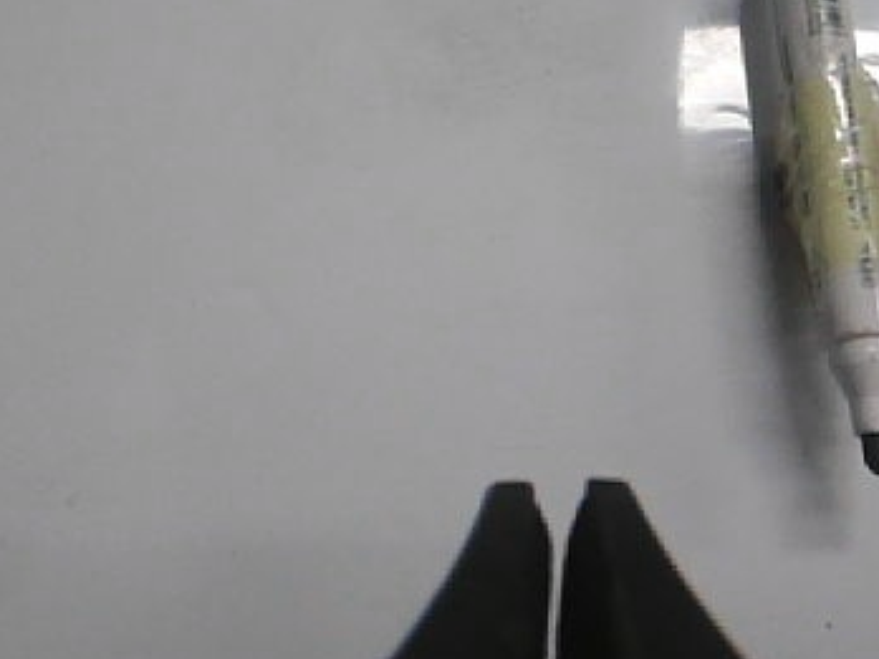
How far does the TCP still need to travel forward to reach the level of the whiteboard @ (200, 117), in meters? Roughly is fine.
0.18 meters in the pointing direction.

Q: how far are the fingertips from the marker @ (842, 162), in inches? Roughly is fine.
roughly 6 inches

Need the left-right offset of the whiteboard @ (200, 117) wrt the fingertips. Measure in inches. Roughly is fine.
Looks like 3 inches to the left.

